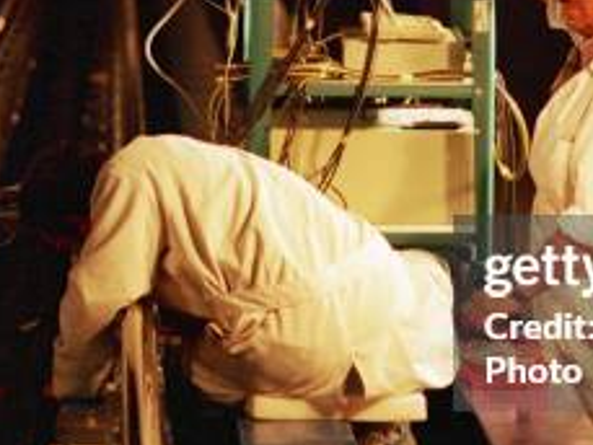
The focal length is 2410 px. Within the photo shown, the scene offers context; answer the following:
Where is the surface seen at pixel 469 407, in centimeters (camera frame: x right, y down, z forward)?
(47, 50, 652)

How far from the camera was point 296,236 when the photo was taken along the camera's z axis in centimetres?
545

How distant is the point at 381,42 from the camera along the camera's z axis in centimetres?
651

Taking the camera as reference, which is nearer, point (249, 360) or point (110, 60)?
point (249, 360)

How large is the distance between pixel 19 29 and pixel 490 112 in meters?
11.8

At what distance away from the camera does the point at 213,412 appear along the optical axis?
6909mm

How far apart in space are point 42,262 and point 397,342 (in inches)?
136

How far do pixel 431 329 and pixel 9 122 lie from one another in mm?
8187

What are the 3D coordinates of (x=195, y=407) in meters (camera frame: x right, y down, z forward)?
(-0.30, 0.55, 7.24)

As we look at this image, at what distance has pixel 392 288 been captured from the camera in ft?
18.6

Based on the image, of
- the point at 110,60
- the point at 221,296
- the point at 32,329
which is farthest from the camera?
the point at 110,60

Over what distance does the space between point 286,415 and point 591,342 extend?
80 cm

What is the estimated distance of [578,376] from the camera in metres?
6.26

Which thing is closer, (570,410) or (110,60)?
(570,410)

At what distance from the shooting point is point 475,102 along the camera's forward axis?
6494 millimetres

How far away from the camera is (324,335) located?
5.59 m

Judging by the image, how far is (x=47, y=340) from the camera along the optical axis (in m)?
7.90

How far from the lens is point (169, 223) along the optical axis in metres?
5.28

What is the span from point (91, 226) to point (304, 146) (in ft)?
4.42

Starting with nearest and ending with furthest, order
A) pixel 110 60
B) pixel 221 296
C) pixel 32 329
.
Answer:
pixel 221 296
pixel 32 329
pixel 110 60

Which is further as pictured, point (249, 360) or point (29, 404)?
point (29, 404)

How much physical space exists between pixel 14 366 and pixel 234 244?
2.56 metres

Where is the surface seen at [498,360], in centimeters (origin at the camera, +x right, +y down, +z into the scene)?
(55, 38, 662)
